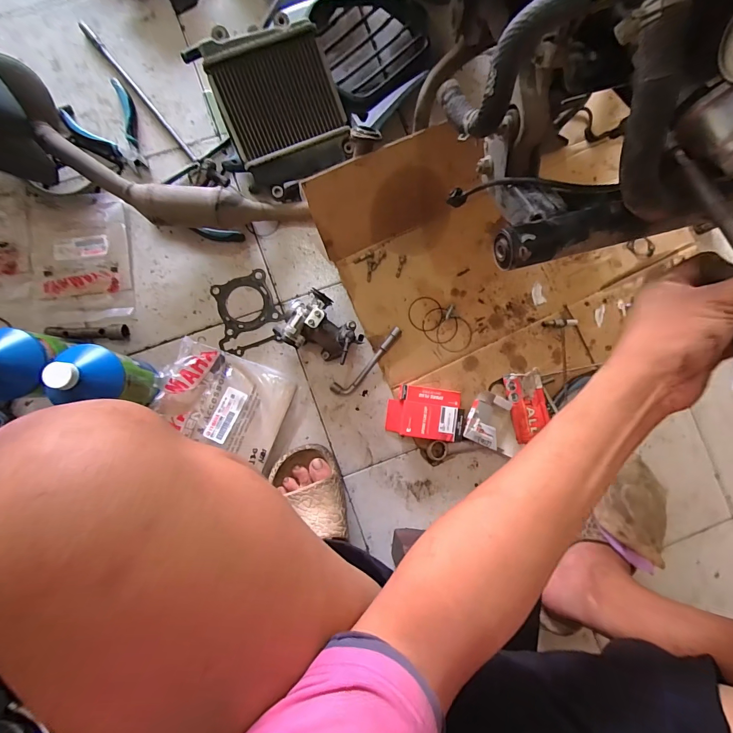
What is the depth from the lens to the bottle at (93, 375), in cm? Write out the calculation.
Opposite edges: (41, 375), (159, 376)
Physical span across the view: about 15.7 cm
Apparent span = sqrt((159 - 41)^2 + (376 - 375)^2) = 118 px
Focal length: about 370 px
Depth = focal length * physical span / apparent span = 370 * 15.7 / 118 = 49.2 cm
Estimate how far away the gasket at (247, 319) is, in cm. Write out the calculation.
Opposite edges: (231, 279), (257, 347)
Physical span across the view: about 11.6 cm
Apparent span = sqrt((257 - 231)^2 + (347 - 279)^2) = 73 px
Depth = focal length * physical span / apparent span = 370 * 11.6 / 73 = 58.8 cm
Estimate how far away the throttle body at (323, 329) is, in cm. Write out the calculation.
Opposite edges: (296, 299), (359, 344)
Physical span across the view: about 11.6 cm
Apparent span = sqrt((359 - 296)^2 + (344 - 299)^2) = 77 px
Depth = focal length * physical span / apparent span = 370 * 11.6 / 77 = 55.7 cm
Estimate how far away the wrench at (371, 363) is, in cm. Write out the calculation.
Opposite edges: (334, 393), (401, 333)
Physical span across the view: about 14.3 cm
Apparent span = sqrt((401 - 334)^2 + (393 - 333)^2) = 90 px
Depth = focal length * physical span / apparent span = 370 * 14.3 / 90 = 58.8 cm
